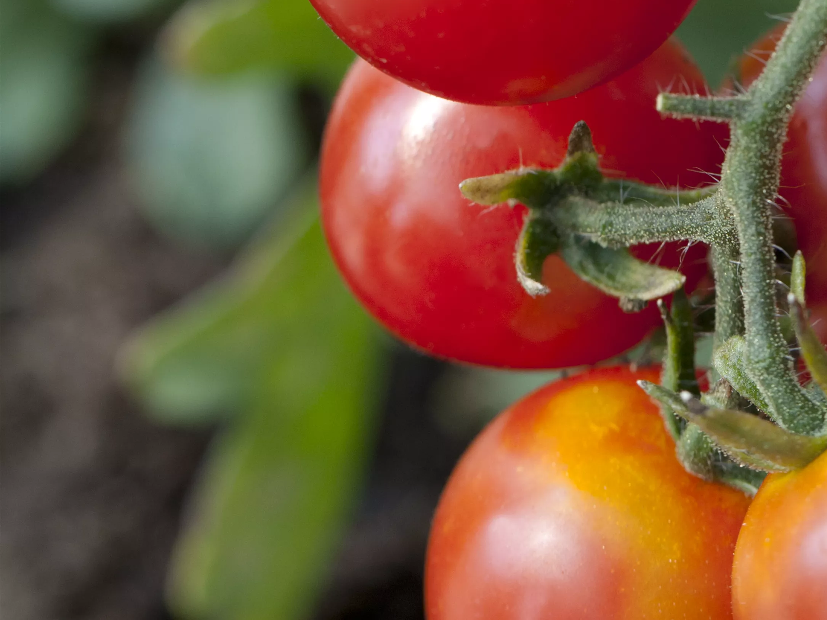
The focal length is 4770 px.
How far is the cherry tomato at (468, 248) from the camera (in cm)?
30.6
